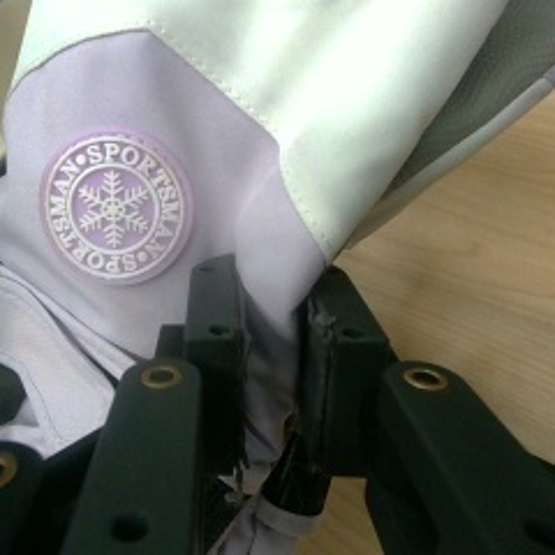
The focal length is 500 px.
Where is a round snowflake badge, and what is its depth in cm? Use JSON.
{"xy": [114, 209], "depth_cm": 8.8}
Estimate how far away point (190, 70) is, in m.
0.08
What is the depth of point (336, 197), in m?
0.08
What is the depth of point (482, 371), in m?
0.20
